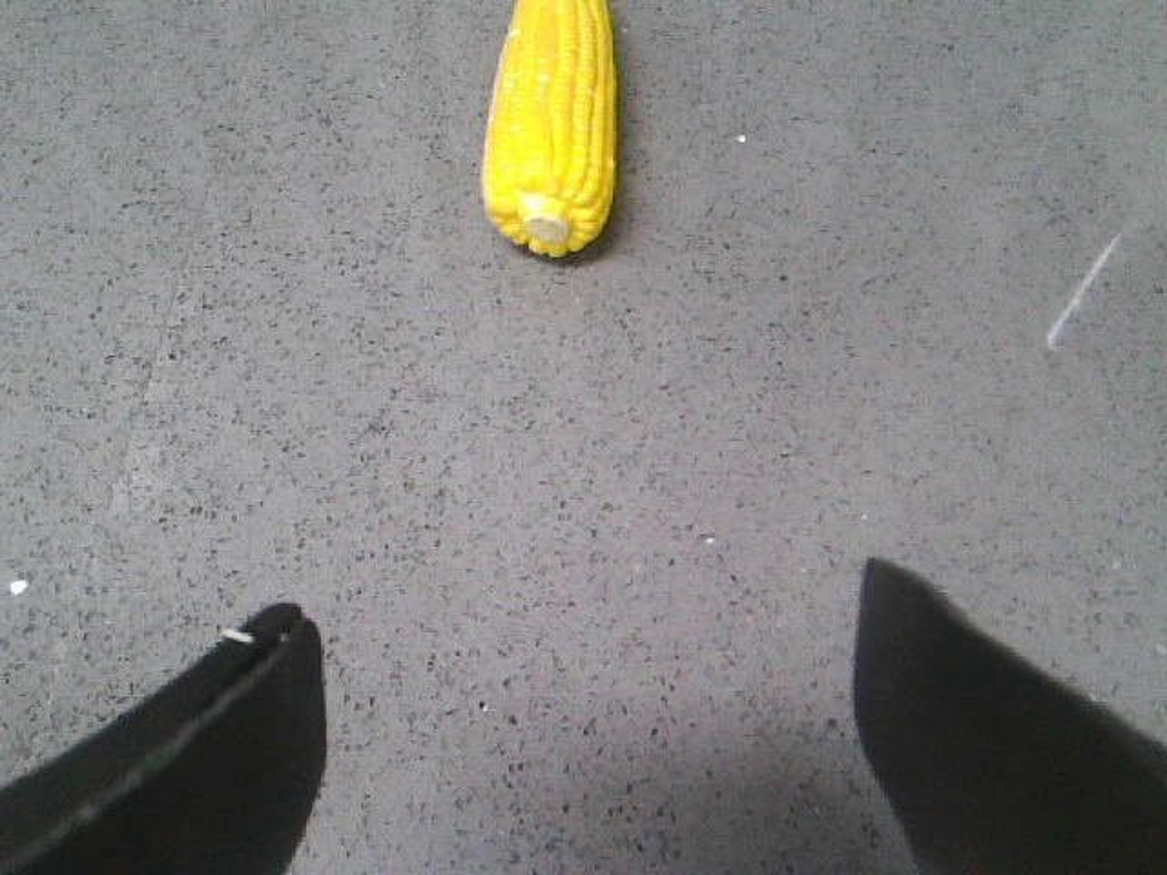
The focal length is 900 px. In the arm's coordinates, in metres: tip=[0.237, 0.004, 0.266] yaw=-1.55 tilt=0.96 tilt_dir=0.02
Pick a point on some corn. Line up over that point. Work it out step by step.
Corn: at (549, 124)
Spot straight below the gripper: (601, 859)
Gap right in the picture ~ -0.013 m
Gap up in the picture ~ 0.242 m
Picture right, in the arm's axes = (cos(yaw), sin(yaw)) = (cos(-1.55), sin(-1.55)) = (0.021, -1.000)
Picture up, in the arm's axes = (-sin(yaw), cos(yaw)) = (1.000, 0.021)
Move = gap right * picture right + gap up * picture up = -0.013 * (0.021, -1.000) + 0.242 * (1.000, 0.021) = (0.242, 0.018) m
Target = tip + move = (0.237, 0.004) + (0.242, 0.018) = (0.479, 0.022) m
Distance to move = sqrt(0.242**2 + 0.018**2) = 0.243 m
Lined up before moving (within 0.02 m)? 0.243 >= 0.02, so no
